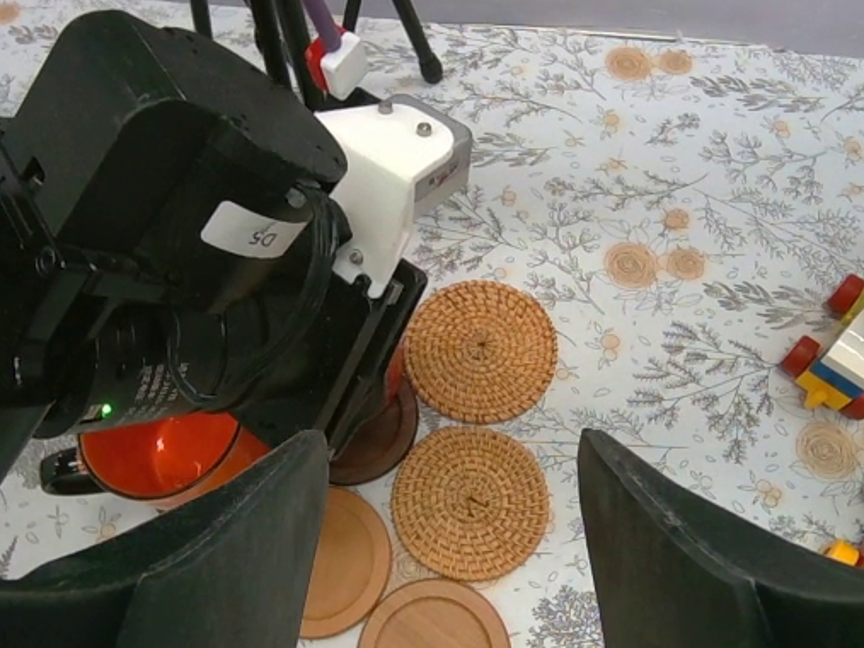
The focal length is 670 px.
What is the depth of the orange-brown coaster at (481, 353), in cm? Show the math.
Real size ~ 10.3 cm
Edge pixels: (406, 352), (556, 352)
Size in the image = 556 - 406 = 150 px
Depth = focal length * real size / size in the image = 670 * 10.3 / 150 = 46.0 cm
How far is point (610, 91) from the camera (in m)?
0.562
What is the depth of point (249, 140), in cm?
16.0
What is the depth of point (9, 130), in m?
0.159
